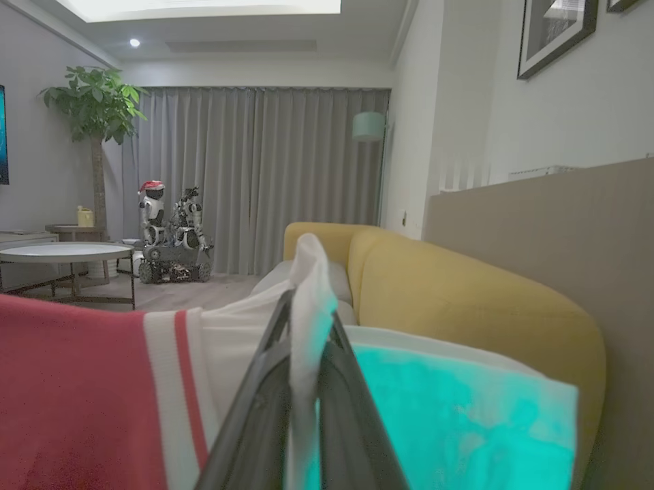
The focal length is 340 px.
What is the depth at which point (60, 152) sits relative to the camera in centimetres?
286.1

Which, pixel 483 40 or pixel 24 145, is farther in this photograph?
pixel 24 145

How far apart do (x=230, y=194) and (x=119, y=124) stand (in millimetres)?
1259

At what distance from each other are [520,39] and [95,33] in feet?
12.232

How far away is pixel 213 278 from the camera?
3.541 metres

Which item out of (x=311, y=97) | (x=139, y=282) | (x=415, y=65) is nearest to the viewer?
(x=415, y=65)

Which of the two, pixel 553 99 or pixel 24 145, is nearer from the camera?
pixel 553 99

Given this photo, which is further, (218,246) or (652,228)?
(218,246)

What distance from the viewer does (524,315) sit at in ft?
1.711

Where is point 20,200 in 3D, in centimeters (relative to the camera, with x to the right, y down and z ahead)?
(-241.1, -36.2, 244.9)

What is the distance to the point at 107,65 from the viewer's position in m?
3.498

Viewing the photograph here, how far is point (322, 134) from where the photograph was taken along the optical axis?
3.761 metres

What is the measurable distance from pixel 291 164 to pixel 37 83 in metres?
2.359

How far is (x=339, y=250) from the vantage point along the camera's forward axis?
9.511ft

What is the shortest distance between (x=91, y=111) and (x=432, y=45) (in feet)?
9.380

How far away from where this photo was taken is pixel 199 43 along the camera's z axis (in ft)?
11.277

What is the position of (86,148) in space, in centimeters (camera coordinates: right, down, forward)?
(-235.4, -95.9, 316.6)

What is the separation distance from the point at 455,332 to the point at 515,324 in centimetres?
8.7

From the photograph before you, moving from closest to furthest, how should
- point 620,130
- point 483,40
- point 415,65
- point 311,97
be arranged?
1. point 620,130
2. point 483,40
3. point 415,65
4. point 311,97

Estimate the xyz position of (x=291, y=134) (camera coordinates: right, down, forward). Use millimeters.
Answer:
(-393, -1209, 3768)

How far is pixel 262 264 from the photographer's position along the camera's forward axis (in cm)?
388.8

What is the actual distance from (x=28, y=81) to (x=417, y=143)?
3073 millimetres

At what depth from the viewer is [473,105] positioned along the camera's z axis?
1.795 metres
